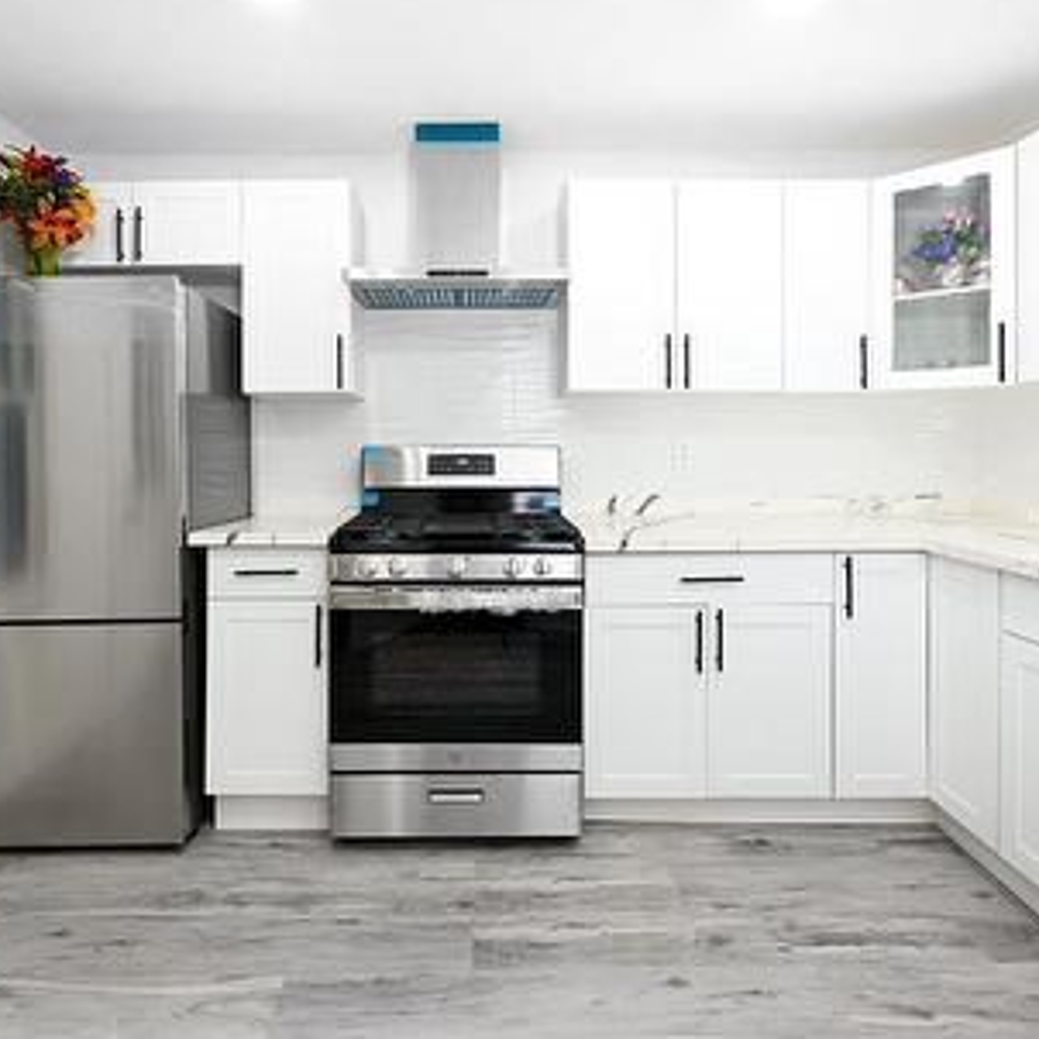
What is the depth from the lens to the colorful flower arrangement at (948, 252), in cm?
290.7
